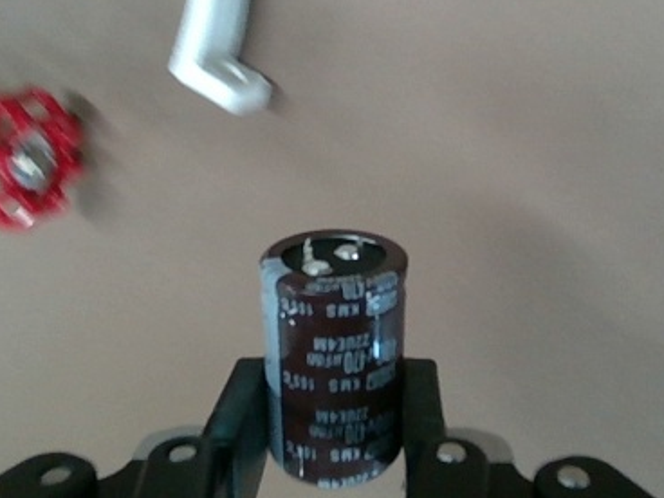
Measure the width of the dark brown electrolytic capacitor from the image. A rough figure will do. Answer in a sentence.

To grasp the dark brown electrolytic capacitor, the gripper must open about 3 cm.

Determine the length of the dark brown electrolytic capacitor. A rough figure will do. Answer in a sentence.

At full length, the dark brown electrolytic capacitor measures close to 5 cm.

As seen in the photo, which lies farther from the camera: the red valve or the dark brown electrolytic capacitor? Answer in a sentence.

Measured from the camera, the farther of the red valve and the dark brown electrolytic capacitor is the red valve.

